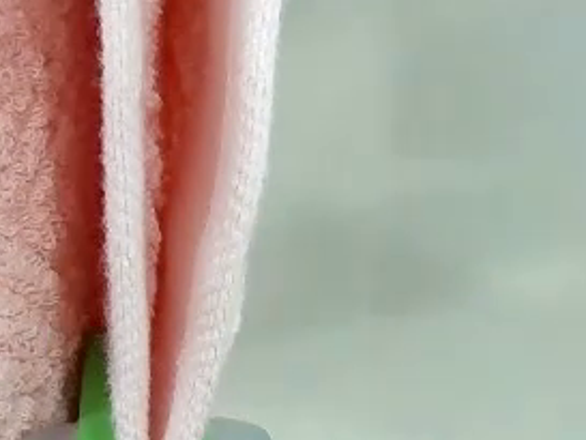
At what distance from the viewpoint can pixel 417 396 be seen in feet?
1.91

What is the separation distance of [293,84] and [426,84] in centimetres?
8.9

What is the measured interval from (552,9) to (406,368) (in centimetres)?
27.5

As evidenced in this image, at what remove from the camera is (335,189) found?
53.2 cm

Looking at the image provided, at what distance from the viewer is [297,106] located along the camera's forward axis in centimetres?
51.3

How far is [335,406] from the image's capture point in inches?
22.96

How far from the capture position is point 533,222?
0.54 meters

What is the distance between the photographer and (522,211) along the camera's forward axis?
540 mm

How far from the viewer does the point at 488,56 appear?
0.51 meters

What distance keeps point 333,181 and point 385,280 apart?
0.08 metres

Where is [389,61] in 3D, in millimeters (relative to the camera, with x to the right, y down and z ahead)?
(65, -103, 506)

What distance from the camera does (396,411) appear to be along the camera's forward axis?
1.920 ft

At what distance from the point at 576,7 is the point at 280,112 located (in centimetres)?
21.7

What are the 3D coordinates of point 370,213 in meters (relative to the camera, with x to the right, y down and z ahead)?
(0.054, -0.004, 0.537)

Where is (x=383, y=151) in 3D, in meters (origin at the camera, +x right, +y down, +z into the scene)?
(0.062, -0.046, 0.524)

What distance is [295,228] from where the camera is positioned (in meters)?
0.54
